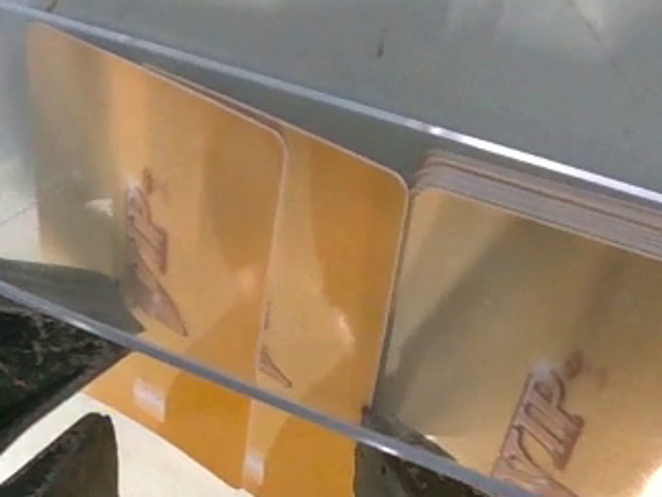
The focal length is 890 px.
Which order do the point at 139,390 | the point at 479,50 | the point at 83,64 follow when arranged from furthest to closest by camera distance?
1. the point at 139,390
2. the point at 83,64
3. the point at 479,50

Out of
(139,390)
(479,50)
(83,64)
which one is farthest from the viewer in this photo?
(139,390)

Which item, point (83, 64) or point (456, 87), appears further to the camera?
point (83, 64)

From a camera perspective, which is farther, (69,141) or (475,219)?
(69,141)

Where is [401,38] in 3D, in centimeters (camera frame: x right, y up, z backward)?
(0.9, 2.9, -13.0)

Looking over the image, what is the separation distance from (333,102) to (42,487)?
0.234 feet

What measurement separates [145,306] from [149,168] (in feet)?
0.082

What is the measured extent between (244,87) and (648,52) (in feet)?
0.193

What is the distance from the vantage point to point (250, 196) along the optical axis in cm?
14.2

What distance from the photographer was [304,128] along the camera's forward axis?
140 mm

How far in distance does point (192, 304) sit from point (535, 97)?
6.5 cm

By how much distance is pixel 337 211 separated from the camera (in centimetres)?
13.7

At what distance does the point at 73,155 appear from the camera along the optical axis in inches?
6.20

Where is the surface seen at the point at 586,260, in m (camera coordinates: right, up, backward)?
(0.035, -0.002, -0.127)

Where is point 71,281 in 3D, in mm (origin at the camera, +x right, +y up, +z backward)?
(-47, -6, -156)

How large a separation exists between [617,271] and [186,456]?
0.115 metres

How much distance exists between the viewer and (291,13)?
134 millimetres

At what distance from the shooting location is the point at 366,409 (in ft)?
0.477

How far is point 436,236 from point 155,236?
4.9 centimetres

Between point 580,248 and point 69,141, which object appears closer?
point 580,248

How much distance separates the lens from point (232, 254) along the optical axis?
0.479 ft

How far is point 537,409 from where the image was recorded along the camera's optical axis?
135 millimetres

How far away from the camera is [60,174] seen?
16.0cm
